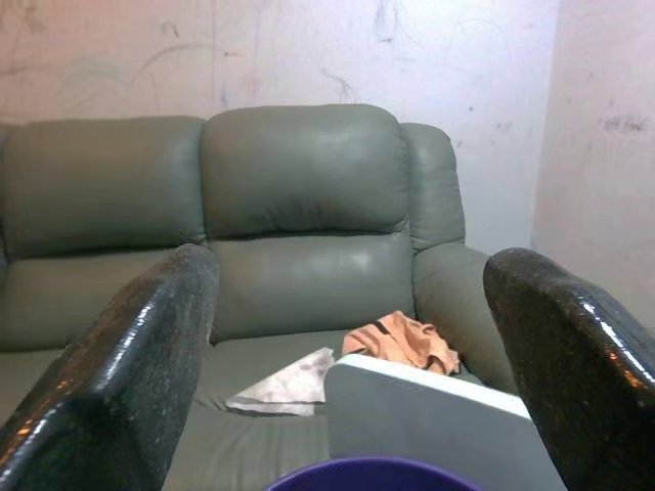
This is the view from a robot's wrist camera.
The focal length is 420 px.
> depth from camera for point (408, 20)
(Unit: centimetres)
126.0 centimetres
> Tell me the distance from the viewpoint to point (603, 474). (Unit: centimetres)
6.4 centimetres
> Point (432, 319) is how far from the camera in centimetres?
95.7 centimetres
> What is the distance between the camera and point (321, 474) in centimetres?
40.5 centimetres
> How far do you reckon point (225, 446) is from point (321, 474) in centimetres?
30.5 centimetres
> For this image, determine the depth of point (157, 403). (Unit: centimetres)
6.7 centimetres
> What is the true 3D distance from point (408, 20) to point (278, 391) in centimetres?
111.6 centimetres
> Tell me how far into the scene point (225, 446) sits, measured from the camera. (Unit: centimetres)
65.1 centimetres
